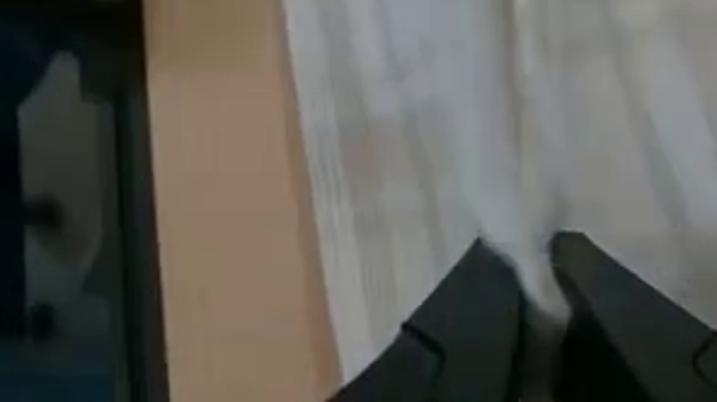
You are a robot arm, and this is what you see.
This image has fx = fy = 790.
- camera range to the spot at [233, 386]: 20.7 cm
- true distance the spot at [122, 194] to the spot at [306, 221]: 6.3 cm
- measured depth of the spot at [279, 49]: 20.8 cm
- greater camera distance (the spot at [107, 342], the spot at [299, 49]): The spot at [107, 342]
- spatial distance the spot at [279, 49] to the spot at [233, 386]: 8.6 cm
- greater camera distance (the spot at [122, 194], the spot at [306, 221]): The spot at [122, 194]
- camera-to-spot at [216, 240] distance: 21.4 cm
